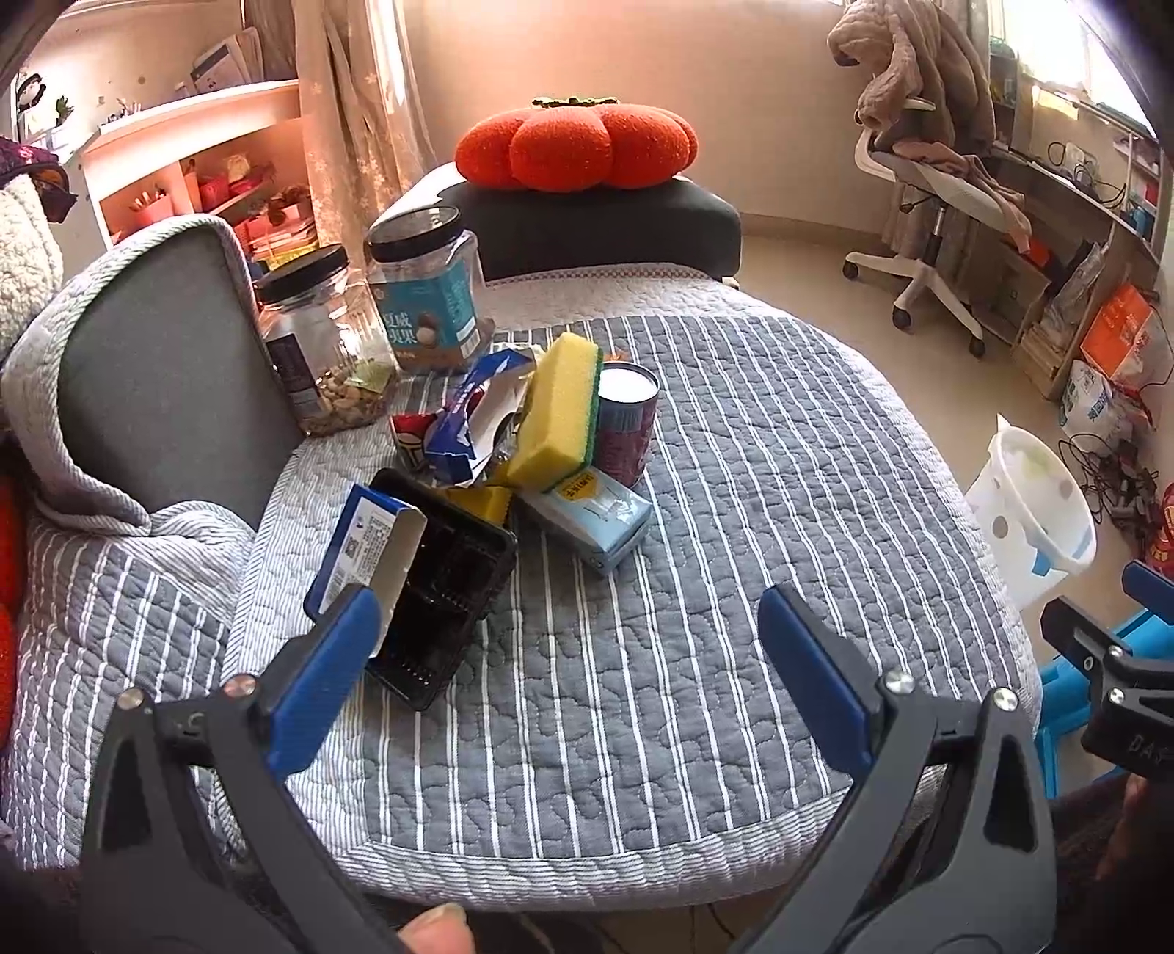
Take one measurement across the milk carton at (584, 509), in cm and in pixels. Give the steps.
True size ~ 5.4 cm
Endpoints: (560, 540), (611, 477)
Apparent size = sqrt((611 - 560)**2 + (540 - 477)**2) = 81 px
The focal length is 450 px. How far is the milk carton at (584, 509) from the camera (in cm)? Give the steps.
Depth = focal length * true size / apparent size = 450 * 5.4 / 81 = 30.0 cm
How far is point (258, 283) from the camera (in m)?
0.319
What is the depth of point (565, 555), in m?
0.309
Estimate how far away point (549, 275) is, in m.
0.585
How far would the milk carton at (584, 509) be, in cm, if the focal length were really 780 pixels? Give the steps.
Depth = focal length * true size / apparent size = 780 * 5.4 / 81 = 52.0 cm
